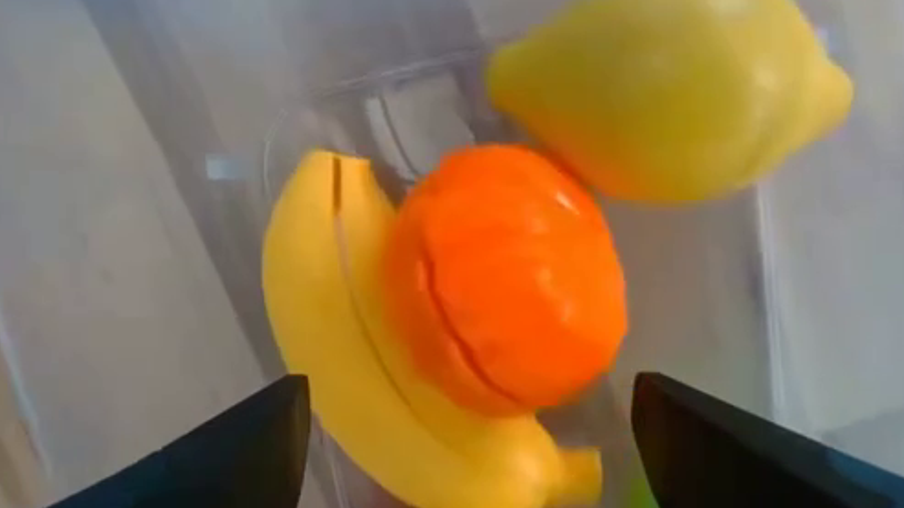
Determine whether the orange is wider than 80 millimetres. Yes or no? no
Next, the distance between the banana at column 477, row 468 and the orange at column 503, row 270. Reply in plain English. A string stretched from the banana at column 477, row 468 to the orange at column 503, row 270 would measure 45 millimetres.
